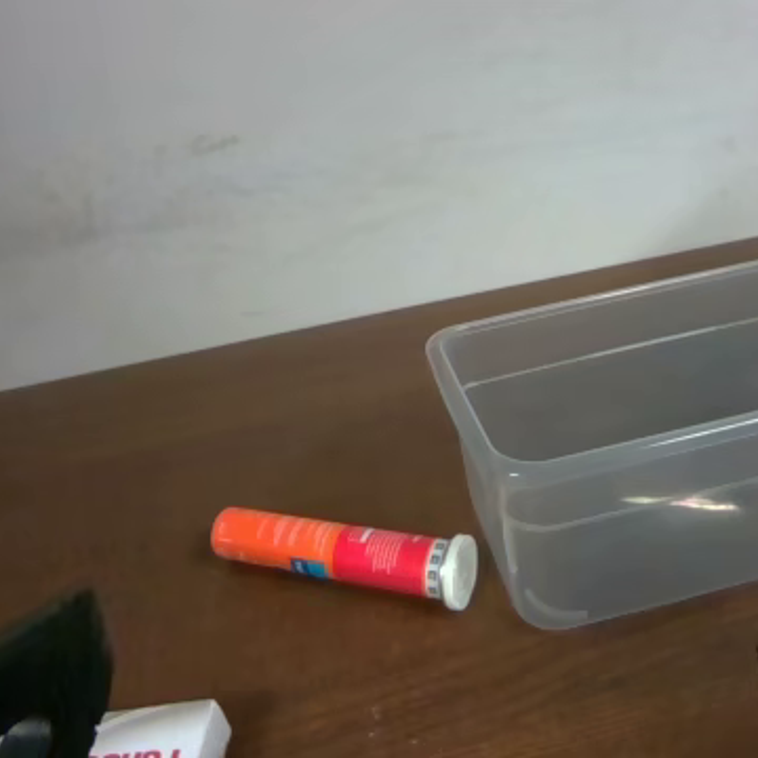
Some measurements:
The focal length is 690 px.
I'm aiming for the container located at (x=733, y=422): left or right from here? right
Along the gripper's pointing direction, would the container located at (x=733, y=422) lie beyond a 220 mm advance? no
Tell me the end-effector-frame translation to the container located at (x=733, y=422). 113 mm to the right, 59 mm down, 161 mm forward
